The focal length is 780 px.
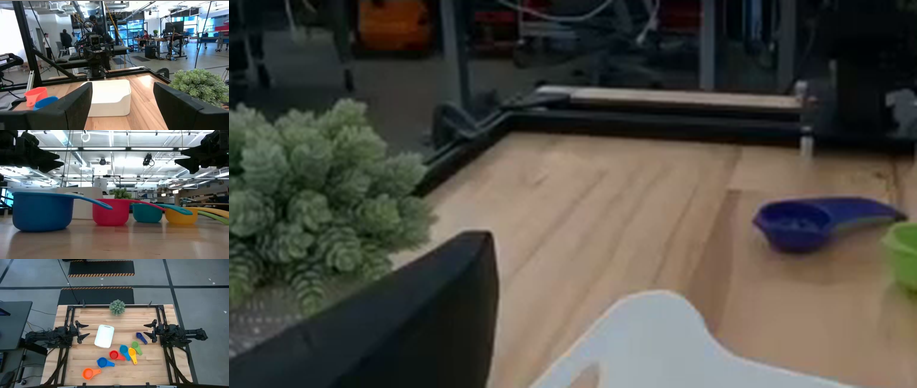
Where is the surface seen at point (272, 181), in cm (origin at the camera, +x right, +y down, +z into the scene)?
(-13.6, -0.7, 37.7)

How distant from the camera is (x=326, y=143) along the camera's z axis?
1.315ft

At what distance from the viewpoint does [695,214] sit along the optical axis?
2.013 feet

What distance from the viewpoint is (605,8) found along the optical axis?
409.9 centimetres

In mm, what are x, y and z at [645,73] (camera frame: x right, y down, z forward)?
(364, -593, 3765)

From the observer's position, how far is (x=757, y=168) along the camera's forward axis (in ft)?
2.29

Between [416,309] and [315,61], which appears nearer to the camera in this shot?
[416,309]

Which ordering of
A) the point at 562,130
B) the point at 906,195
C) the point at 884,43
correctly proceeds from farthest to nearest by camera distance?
the point at 562,130
the point at 884,43
the point at 906,195

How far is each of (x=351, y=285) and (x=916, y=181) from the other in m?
0.49

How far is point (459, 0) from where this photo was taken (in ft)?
12.06

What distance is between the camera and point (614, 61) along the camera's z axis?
4017 millimetres

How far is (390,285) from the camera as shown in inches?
3.56

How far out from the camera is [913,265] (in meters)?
0.46

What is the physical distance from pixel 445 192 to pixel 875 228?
0.36m

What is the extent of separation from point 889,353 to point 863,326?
0.03m

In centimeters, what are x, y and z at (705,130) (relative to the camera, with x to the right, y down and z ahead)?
(13.7, -6.5, 78.1)

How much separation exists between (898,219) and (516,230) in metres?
0.29

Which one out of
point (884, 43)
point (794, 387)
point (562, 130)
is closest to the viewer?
point (794, 387)

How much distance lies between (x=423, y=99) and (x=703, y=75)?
1.37 m

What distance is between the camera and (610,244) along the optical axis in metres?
0.57

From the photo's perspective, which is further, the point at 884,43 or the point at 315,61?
the point at 315,61

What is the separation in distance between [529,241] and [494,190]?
0.368 ft

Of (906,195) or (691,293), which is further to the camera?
(906,195)
